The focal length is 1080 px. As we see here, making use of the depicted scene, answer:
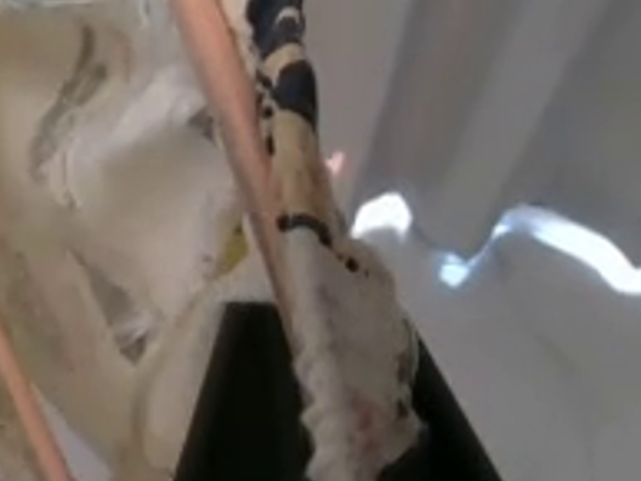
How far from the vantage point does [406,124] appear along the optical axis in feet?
4.107

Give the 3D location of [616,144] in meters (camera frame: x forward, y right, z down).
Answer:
(1.278, 0.333, -0.106)

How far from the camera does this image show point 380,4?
1.126m

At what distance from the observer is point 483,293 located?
4.558 ft

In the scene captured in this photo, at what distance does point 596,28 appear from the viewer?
3.666 feet

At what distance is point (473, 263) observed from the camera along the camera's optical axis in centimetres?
140.5

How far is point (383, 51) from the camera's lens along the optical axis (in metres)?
1.162

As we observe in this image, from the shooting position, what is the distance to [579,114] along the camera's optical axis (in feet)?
4.079

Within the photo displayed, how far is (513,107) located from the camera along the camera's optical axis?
120.0cm

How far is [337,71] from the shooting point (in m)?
1.216
